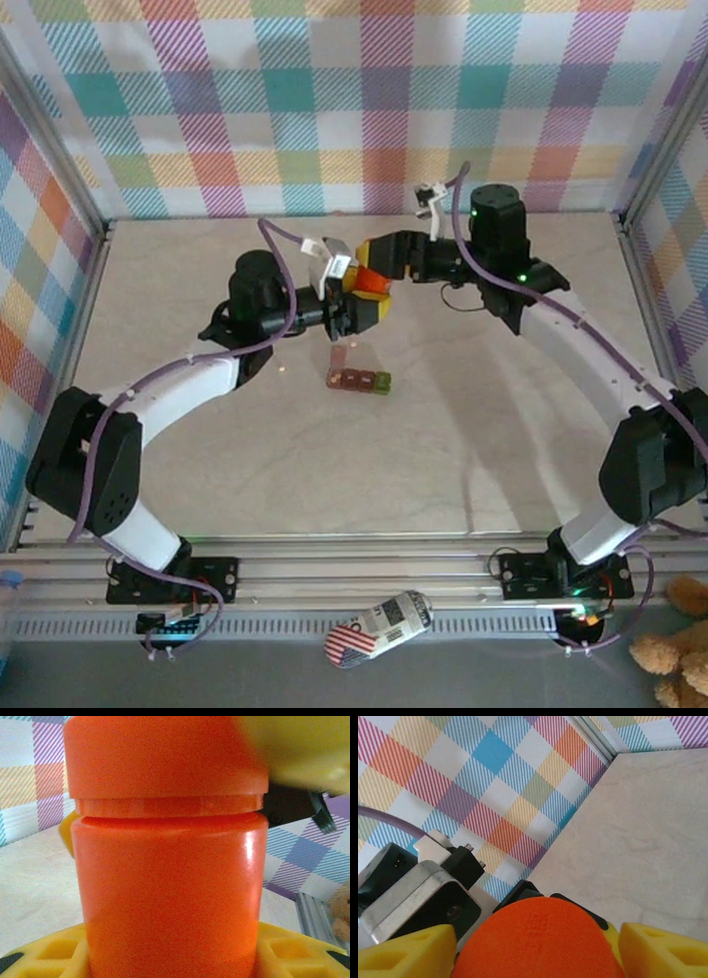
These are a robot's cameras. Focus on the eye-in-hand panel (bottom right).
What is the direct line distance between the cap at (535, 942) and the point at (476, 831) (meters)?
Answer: 0.655 meters
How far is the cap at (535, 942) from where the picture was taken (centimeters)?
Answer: 6.8 centimeters
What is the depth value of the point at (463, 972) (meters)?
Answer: 0.067 meters
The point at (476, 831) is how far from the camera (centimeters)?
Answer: 69.6 centimeters
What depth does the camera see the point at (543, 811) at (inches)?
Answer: 29.8 inches
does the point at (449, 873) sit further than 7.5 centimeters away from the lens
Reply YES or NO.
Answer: YES
